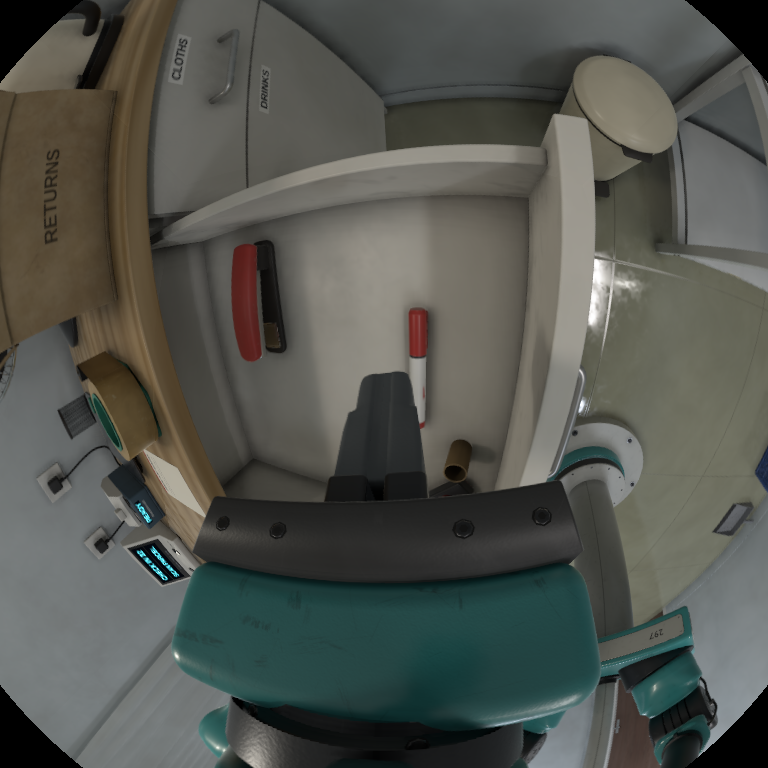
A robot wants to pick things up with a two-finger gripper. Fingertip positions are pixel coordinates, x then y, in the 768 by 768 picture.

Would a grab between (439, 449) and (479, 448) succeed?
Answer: Yes

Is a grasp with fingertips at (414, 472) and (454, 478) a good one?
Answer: No

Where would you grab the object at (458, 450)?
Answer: [[439, 451], [479, 460]]

